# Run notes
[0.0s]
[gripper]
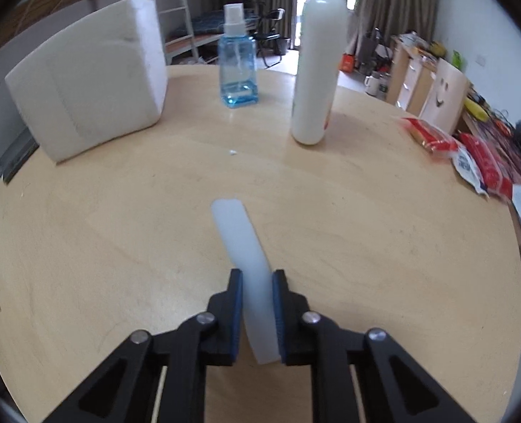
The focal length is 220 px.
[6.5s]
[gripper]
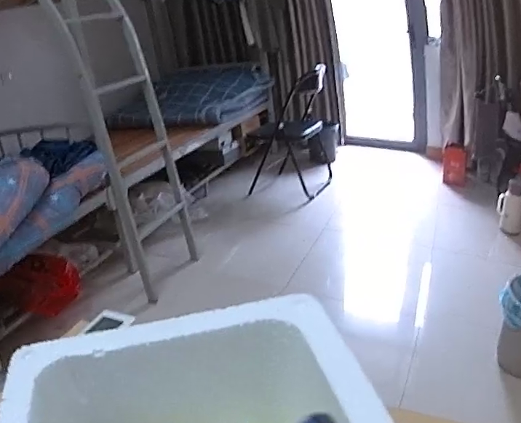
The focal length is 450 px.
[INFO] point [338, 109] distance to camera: 3536mm
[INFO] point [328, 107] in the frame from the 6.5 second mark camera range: 3545mm
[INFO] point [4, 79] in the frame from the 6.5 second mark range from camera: 2313mm
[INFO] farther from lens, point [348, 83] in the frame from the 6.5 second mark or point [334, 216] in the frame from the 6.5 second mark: Point [348, 83] in the frame from the 6.5 second mark
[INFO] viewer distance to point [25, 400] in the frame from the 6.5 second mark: 182mm
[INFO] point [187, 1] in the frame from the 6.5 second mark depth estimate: 3572mm
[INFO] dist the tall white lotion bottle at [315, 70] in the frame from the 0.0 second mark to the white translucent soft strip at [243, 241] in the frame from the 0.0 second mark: 139mm
